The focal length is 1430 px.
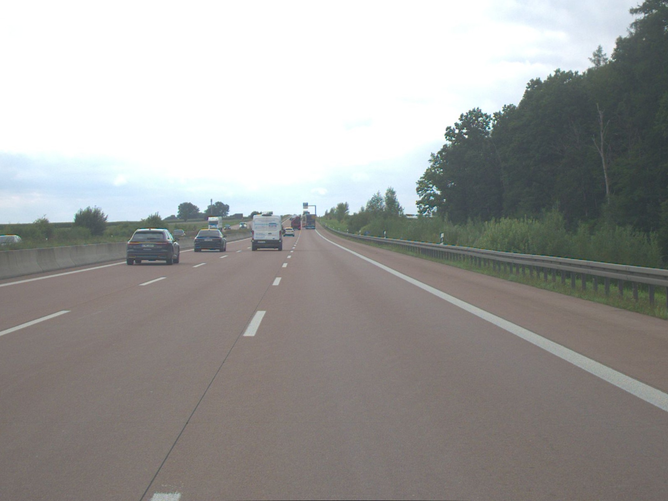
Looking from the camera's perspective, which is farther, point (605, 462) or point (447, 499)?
point (605, 462)

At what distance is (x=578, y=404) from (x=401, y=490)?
439 cm

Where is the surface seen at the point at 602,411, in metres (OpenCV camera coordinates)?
(2.25, 1.34, 12.00)

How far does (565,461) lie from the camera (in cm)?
937

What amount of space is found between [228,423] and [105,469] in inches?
82.0

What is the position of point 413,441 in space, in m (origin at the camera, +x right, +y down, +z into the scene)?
(0.57, 1.36, 10.24)

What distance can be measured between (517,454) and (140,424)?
3056 mm

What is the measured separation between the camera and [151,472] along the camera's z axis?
8885mm

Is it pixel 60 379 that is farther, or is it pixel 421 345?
pixel 421 345

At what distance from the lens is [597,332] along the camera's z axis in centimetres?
2067

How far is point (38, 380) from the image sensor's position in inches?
559

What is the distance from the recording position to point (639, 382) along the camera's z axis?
14115mm

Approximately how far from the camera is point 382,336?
19.7m

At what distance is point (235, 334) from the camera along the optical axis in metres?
20.2

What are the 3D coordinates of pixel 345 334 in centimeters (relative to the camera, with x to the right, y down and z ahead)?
(17, 118, 2020)

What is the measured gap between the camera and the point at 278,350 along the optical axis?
1763 cm

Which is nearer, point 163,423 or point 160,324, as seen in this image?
point 163,423

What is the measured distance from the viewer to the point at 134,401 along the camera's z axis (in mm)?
12443

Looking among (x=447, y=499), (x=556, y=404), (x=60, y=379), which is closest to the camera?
(x=447, y=499)

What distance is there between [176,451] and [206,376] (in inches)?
187

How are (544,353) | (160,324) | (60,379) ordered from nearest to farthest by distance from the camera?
(60,379), (544,353), (160,324)

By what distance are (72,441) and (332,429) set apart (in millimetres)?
1967

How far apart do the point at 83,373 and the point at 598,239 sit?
57904 mm
